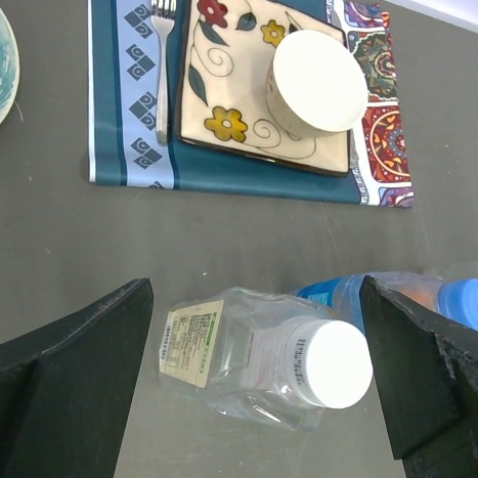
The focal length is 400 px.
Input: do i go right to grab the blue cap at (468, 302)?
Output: yes
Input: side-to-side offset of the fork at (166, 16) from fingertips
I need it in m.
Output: Around 0.099m left.
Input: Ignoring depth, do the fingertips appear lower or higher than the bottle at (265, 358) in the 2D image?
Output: In the 2D image, the fingertips appear higher than the bottle at (265, 358).
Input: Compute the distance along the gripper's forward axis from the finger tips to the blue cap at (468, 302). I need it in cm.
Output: 4.2cm along the approach axis.
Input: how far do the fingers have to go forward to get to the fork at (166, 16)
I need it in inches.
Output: It's 15.1in.
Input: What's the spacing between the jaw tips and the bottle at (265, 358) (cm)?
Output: Estimated at 6.5cm.
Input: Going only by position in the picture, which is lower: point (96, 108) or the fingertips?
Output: In the picture, the fingertips appear lower than point (96, 108).
